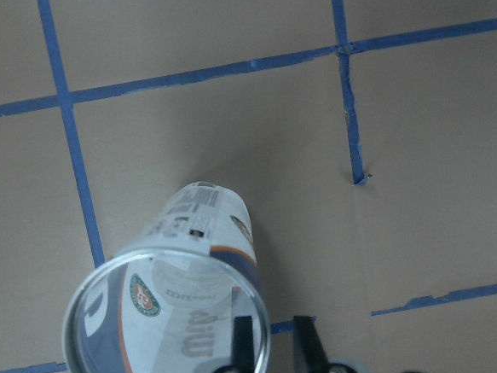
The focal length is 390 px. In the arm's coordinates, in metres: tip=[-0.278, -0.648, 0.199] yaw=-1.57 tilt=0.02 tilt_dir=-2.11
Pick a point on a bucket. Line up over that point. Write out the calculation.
Bucket: pixel (153, 314)
Spot straight below the gripper: (271, 339)
Error right in the picture ~ -0.059 m
Error up in the picture ~ -0.008 m, ignoring height (the point only appears above the landing spot because of the viewpoint)
Picture right, in the arm's axes = (cos(yaw), sin(yaw)) = (cos(-1.57), sin(-1.57)) = (0.001, -1.000)
Picture up, in the arm's axes = (-sin(yaw), cos(yaw)) = (1.000, 0.001)
Move = error right * picture right + error up * picture up = -0.059 * (0.001, -1.000) + (-0.008) * (1.000, 0.001) = (-0.008, 0.059) m
Target = tip + move = (-0.278, -0.648) + (-0.008, 0.059) = (-0.286, -0.589) m
Distance to move = sqrt((-0.008)**2 + 0.059**2) = 0.060 m
Lined up to begin with (within 0.02 m)? 0.060 >= 0.02, so no
